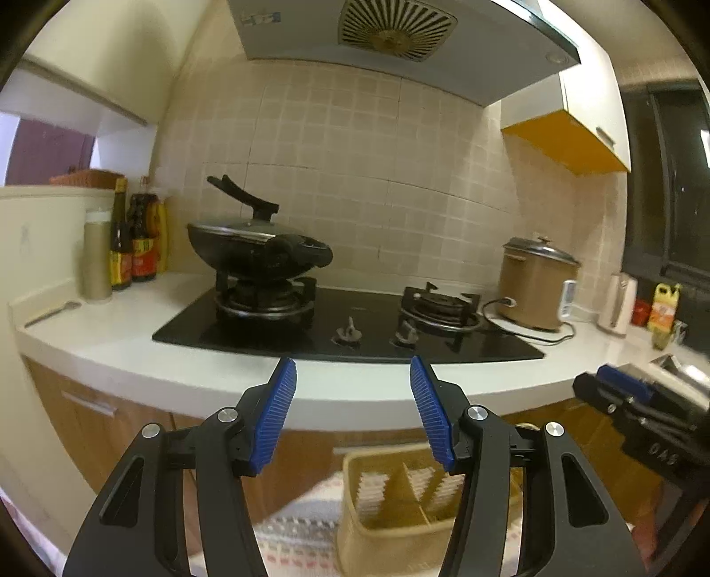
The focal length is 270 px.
Checking the spot at 436,328 against the spot at 514,393, the one with less depth is the spot at 514,393.
Between the spot at 536,311 and the spot at 515,175, the more distant from the lens is the spot at 515,175.
Looking at the spot at 188,164 and the spot at 484,275, what sits nearer the lens is the spot at 188,164.
The direct distance between the spot at 515,175 and the spot at 536,311 works out to 59.0 cm.
From the viewpoint of this photo, the spot at 350,252 is 86.3 cm away.
In the real scene, the spot at 514,393 and the spot at 436,328 are separated by 24.1 cm, point to point.
